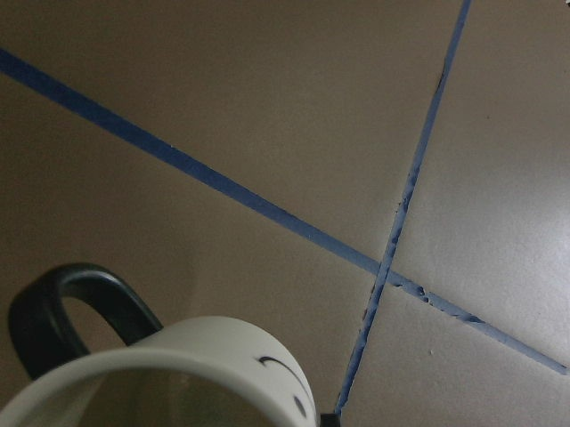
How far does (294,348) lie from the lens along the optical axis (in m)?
0.284

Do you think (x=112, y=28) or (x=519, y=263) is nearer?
(x=112, y=28)

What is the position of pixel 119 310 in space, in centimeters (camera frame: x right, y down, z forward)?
(-6.3, 3.6, 15.7)

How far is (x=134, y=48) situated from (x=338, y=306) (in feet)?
0.707

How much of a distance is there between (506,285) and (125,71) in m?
0.415

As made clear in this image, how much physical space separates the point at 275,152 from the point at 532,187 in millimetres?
354

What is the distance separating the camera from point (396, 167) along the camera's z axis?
0.342 meters

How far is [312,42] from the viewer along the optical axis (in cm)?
28.9

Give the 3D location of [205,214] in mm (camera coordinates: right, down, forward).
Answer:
(-47, 0, 244)

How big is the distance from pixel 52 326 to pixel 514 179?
466 millimetres

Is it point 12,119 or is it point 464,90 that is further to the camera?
point 464,90

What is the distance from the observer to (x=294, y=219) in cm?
28.2

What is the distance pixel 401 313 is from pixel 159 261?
0.212 meters

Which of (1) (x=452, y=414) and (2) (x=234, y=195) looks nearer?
(2) (x=234, y=195)

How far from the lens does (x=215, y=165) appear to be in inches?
9.76

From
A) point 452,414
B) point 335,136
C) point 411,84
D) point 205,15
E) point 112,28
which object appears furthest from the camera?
point 452,414

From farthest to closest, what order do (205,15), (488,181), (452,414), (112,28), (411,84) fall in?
(488,181) → (452,414) → (411,84) → (205,15) → (112,28)

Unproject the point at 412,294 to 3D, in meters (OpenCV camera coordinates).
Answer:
(0.110, 0.069, 0.355)

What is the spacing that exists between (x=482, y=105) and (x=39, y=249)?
15.87 inches

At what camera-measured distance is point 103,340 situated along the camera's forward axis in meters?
0.214

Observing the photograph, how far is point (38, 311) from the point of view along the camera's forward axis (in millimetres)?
116

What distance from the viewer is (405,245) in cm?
35.0

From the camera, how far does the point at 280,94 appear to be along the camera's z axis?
274 millimetres
